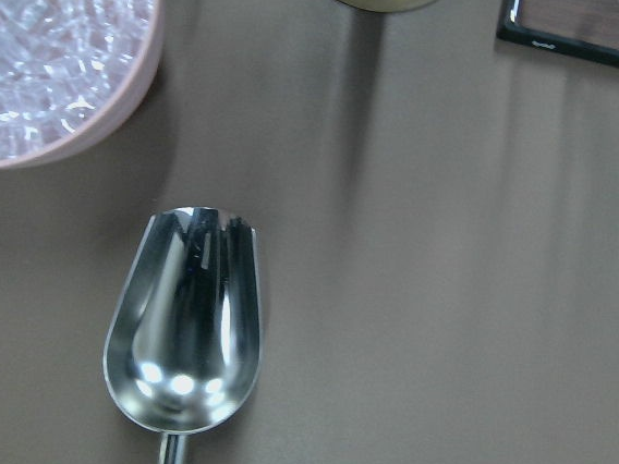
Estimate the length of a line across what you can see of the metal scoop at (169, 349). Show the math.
Actual size ≈ 9.9 cm
Edge pixels: (109, 328), (255, 381)
Apparent size = √((255 - 109)² + (381 - 328)²) = 155 px
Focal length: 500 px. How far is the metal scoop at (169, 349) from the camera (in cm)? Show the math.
Depth = focal length · actual size / apparent size = 500 · 9.9 / 155 = 31.9 cm
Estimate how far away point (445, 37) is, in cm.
37.3
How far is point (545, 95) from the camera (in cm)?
37.4
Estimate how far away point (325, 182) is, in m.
0.366
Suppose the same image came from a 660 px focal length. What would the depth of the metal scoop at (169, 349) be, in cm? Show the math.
Depth = focal length · actual size / apparent size = 660 · 9.9 / 155 = 42.2 cm
